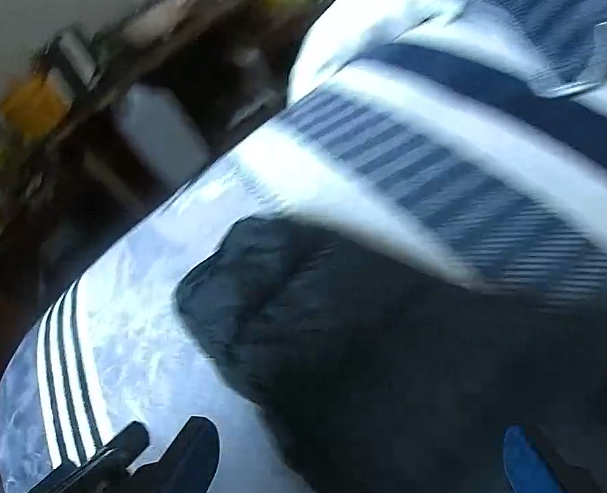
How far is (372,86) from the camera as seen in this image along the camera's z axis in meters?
0.483

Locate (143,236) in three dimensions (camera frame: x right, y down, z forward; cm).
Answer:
(-17.3, -1.5, 43.4)

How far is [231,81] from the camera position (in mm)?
1320

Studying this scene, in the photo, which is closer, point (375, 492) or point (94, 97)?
point (375, 492)

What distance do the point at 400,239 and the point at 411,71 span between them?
0.279 meters

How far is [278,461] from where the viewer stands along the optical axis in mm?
231

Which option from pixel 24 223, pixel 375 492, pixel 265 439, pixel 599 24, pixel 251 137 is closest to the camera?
pixel 375 492

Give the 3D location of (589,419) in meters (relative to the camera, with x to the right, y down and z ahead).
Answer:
(0.159, 0.093, 0.180)

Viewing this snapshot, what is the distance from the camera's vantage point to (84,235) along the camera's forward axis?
1280mm

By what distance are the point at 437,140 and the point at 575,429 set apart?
28.0cm

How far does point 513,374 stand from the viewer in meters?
0.215

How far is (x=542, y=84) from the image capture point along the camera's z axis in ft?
1.250

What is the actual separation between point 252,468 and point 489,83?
439mm

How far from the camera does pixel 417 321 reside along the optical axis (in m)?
0.258

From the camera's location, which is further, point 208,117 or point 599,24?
point 208,117

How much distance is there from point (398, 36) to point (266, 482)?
0.607 meters

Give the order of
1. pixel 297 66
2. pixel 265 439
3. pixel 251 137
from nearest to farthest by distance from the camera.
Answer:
pixel 265 439, pixel 251 137, pixel 297 66

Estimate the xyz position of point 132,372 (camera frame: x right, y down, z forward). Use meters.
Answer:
(-0.143, 0.099, 0.316)

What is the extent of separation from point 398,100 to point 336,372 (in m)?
0.317

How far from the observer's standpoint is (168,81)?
1.211m

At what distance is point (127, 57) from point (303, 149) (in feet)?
3.223

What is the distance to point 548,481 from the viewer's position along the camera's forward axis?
0.230ft

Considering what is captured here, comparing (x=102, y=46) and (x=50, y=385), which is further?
(x=102, y=46)
